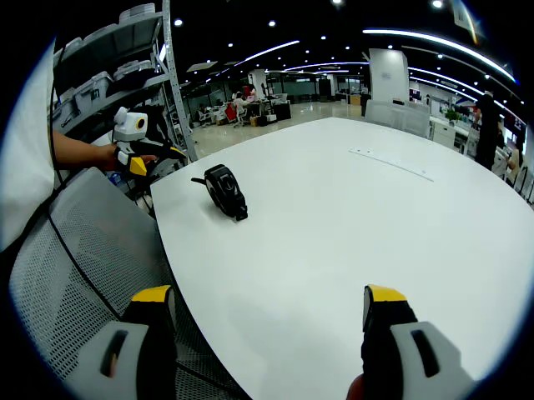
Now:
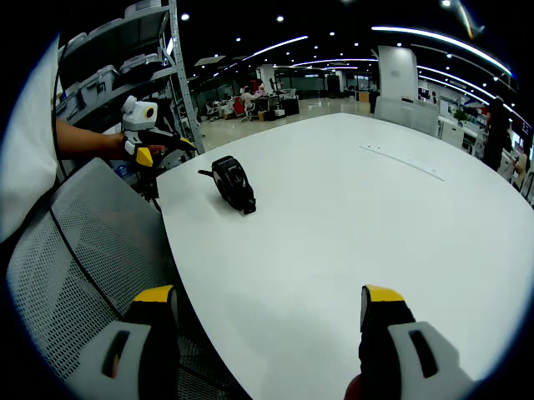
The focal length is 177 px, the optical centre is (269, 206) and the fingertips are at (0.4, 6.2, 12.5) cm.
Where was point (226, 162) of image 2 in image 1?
[218, 170]
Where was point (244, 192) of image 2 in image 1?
[235, 200]
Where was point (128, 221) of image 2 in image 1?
[124, 229]
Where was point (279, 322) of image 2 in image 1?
[274, 322]
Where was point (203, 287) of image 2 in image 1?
[199, 291]
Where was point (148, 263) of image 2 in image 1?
[145, 270]
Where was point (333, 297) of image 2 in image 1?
[328, 298]
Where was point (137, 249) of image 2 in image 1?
[134, 256]
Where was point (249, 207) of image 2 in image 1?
[241, 213]
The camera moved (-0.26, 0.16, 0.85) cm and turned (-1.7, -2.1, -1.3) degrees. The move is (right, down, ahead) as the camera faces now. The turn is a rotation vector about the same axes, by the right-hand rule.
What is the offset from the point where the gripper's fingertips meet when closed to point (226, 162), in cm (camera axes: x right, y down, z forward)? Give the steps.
Match in image 1: (218, 170)
Lens distortion: small
Corrected for the turn = (218, 170) rotated by (1.7, 2.1, 1.3) degrees = (226, 164)
Shift in y = 164 - 162 = 2 px, too small to triangulate
Estimated depth ~ 29.5 cm
Right of the camera ~ -7.5 cm
Down from the camera ~ -7.8 cm
Offset = (right, down, depth) - fingertips = (-7.5, -7.8, 29.5) - (0.4, 6.2, 12.5) = (-7.9, -14.0, 17.0) cm
Is that point where the fingertips would close? no
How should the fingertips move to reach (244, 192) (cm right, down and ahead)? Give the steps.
Match in image 1: (235, 200)
Lens distortion: small
Corrected for the turn = (235, 200) rotated by (1.7, 2.1, 1.3) degrees = (242, 194)
Shift in x = 242 - 244 = -2 px, too small to triangulate
Estimated depth ~ 30.1 cm
Right of the camera = (x - centre x) * depth / focal length = (244 - 269) * 30.1 / 177 = -4.3 cm
Down from the camera = (y - centre y) * depth / focal length = (192 - 206) * 30.1 / 177 = -2.4 cm
Offset = (right, down, depth) - fingertips = (-4.3, -2.4, 30.1) - (0.4, 6.2, 12.5) = (-4.7, -8.6, 17.6) cm
Is that point where the fingertips would close? no
